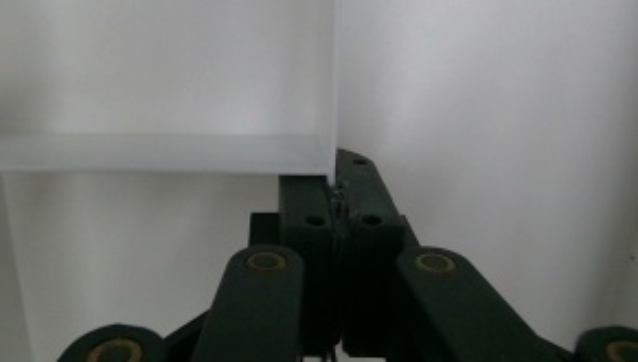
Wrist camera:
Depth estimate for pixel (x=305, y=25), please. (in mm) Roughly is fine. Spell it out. One hundred forty-six millimetres.
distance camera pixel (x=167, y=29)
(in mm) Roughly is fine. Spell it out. One hundred forty-six millimetres.
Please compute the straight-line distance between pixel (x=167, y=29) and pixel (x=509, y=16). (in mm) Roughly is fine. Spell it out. One hundred five millimetres.
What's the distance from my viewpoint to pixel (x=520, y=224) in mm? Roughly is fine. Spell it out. One hundred seventy-one millimetres.
